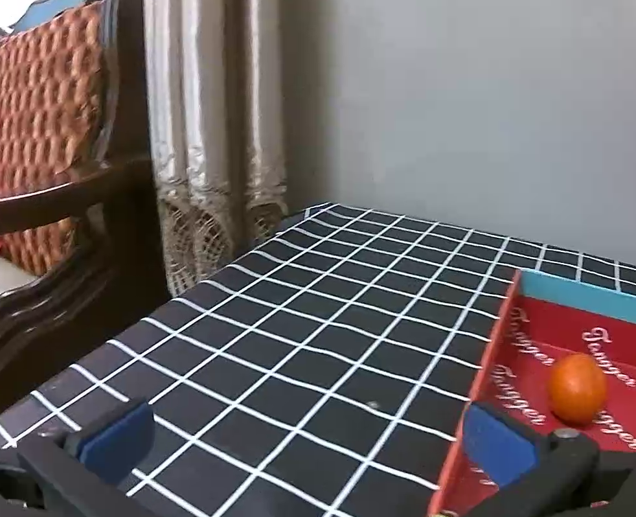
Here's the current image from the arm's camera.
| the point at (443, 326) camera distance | 371 millimetres |
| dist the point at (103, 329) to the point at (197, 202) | 258 millimetres |
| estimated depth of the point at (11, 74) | 805 millimetres |
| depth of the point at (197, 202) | 612 millimetres |
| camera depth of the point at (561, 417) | 259 millimetres |
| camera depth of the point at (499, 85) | 529 millimetres |
